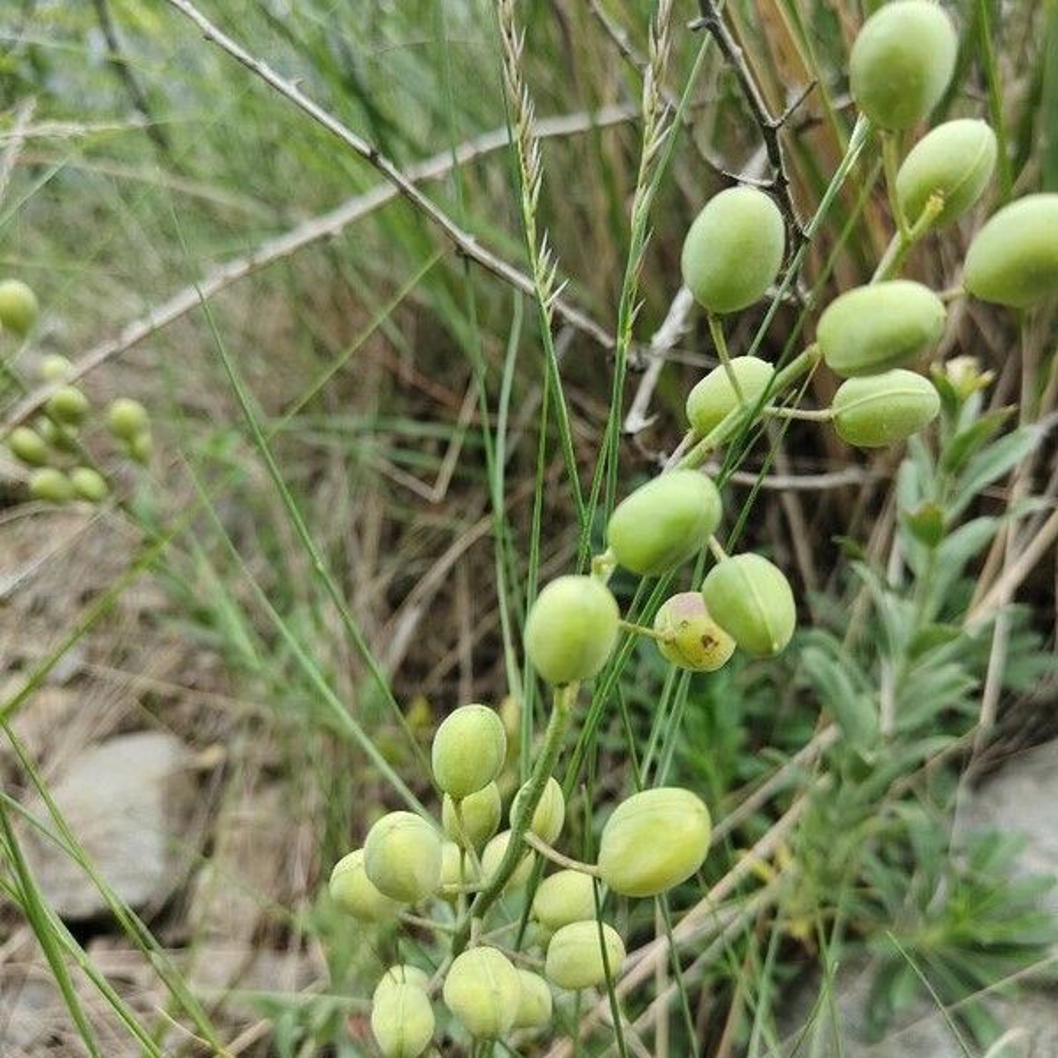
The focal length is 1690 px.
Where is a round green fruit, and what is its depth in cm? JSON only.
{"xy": [734, 249], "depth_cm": 18.8}
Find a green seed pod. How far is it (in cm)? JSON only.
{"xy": [879, 327], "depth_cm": 17.7}
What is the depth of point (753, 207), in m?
0.19
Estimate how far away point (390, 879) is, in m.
0.20
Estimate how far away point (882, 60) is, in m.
0.18
